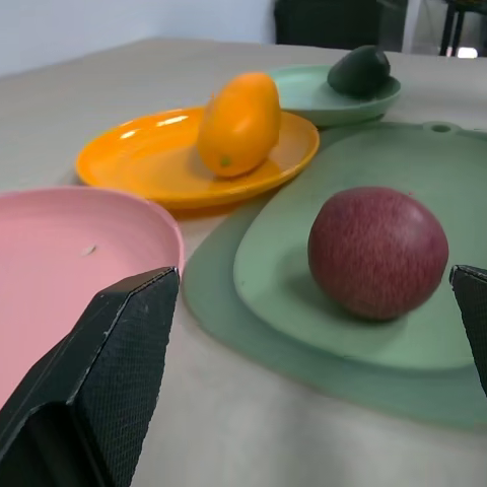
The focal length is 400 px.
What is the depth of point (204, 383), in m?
0.17
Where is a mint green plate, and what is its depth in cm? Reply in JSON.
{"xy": [306, 95], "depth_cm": 48.3}
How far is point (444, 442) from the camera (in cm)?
14.1
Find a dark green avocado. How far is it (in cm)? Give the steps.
Position in the image: (361, 73)
Endpoints: (341, 93), (382, 52)
Apparent size = sqrt((382 - 341)**2 + (93 - 52)**2) = 58 px
Physical size ~ 6.3 cm
Depth = focal length * physical size / apparent size = 400 * 6.3 / 58 = 43.4 cm
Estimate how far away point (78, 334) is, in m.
0.07
